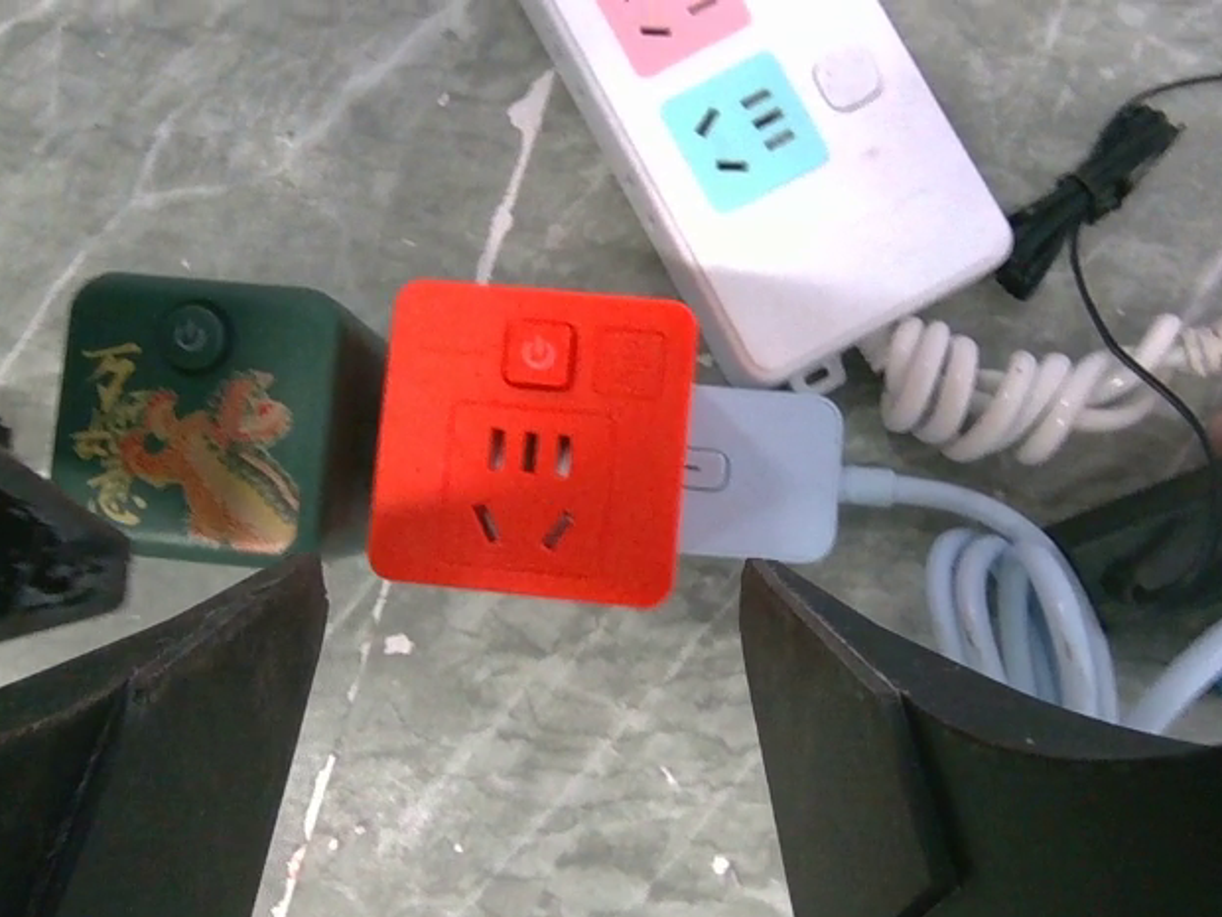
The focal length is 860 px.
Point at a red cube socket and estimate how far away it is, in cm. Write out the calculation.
Position in the image: (541, 375)
Edges: (381, 428), (684, 456)
Span in pixels = √((684 - 381)² + (456 - 428)²) = 304 px
Physical span ≈ 5.8 cm
Depth = focal length × physical span / span in pixels = 860 × 5.8 / 304 = 16.4 cm
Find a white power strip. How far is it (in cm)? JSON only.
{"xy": [797, 172], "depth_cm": 22.1}
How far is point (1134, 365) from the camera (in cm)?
20.9
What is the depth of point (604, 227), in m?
0.25
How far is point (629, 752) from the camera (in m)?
0.24
